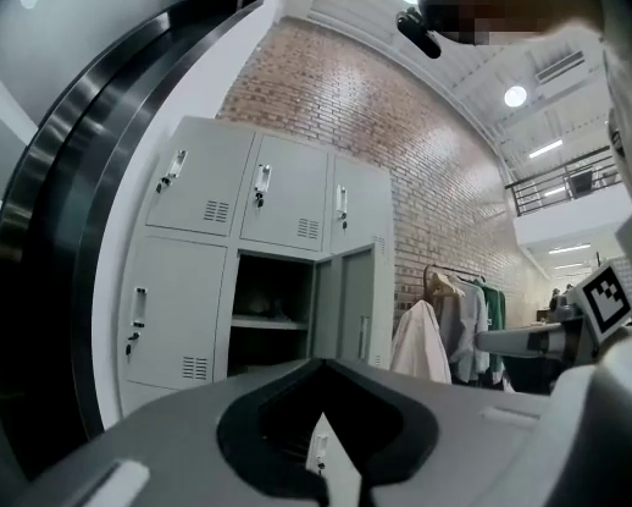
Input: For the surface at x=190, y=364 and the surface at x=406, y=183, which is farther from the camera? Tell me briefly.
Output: Probably the surface at x=406, y=183.
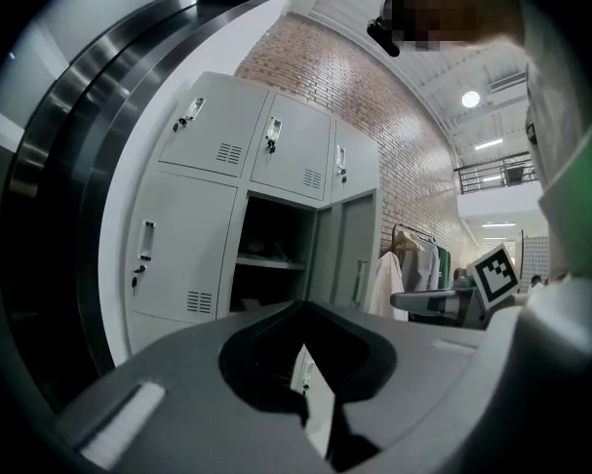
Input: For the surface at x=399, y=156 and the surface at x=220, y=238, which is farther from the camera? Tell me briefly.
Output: Probably the surface at x=399, y=156.
